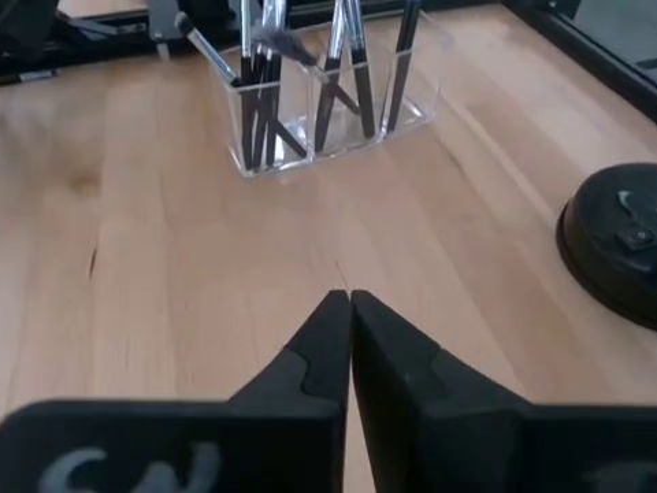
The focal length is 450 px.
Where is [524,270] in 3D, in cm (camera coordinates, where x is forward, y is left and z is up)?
(30.2, -13.0, -1.6)

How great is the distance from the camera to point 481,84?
45.7 cm

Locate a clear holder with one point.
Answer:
[326, 102]

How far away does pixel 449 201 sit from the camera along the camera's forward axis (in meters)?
0.345

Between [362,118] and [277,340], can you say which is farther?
[362,118]

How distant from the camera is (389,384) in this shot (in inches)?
2.85

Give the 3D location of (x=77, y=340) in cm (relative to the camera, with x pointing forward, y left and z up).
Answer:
(26.0, 15.3, -5.7)

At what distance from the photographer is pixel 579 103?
1.432 feet

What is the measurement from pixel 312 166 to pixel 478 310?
0.174m

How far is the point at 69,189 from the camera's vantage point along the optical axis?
0.344 metres

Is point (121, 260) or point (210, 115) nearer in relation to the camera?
point (121, 260)

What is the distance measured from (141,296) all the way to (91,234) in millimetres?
74

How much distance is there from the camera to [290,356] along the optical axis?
0.071m

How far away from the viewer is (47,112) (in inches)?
16.15

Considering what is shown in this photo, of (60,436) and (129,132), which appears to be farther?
(129,132)

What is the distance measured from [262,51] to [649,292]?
293 millimetres

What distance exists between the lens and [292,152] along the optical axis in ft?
1.188

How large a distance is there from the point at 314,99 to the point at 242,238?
0.417 feet
